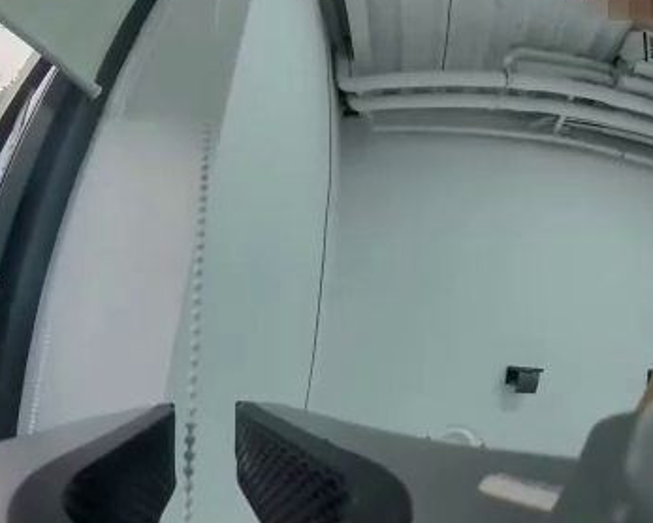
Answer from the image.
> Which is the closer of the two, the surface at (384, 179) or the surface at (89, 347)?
the surface at (89, 347)
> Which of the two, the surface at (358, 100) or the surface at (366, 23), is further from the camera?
the surface at (358, 100)
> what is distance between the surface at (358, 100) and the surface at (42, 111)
about 6 ft
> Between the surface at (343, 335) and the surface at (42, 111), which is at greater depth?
the surface at (343, 335)
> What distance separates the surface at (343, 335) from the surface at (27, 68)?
about 5 ft
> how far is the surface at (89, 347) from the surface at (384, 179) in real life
about 6 ft
